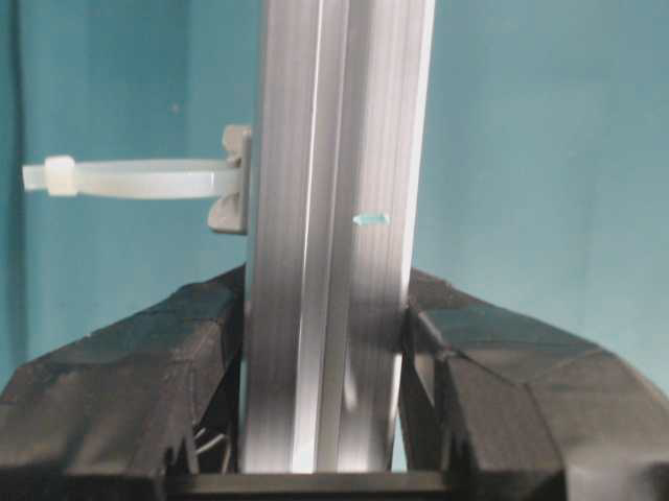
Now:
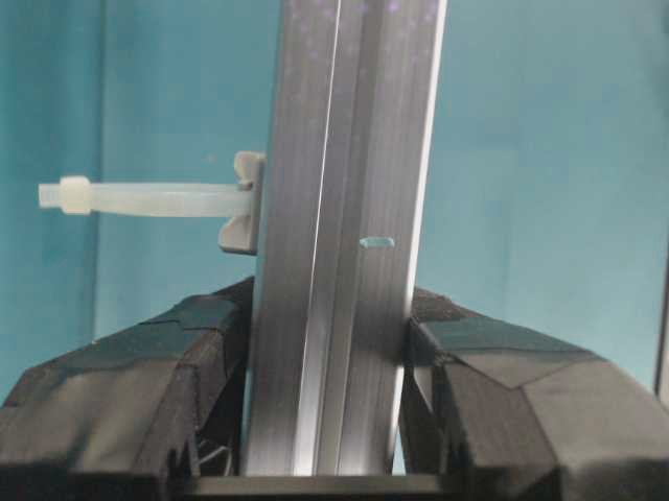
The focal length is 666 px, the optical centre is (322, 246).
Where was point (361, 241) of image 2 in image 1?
moved
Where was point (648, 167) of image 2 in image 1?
out of view
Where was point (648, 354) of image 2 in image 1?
out of view
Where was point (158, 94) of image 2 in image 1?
out of view
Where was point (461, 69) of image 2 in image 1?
out of view
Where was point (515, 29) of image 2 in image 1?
out of view
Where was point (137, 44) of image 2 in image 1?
out of view
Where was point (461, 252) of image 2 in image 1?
[522, 151]
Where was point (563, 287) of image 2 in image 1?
[662, 198]
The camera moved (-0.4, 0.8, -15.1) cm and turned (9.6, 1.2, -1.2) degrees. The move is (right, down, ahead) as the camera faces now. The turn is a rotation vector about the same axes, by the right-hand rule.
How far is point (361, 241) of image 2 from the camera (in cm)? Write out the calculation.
Same point in image 1: it moved, so can't triangulate
Depth ≈ 11.4 cm
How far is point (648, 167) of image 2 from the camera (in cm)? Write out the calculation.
Same point in image 1: out of view, so can't triangulate
Depth ≈ 55.0 cm
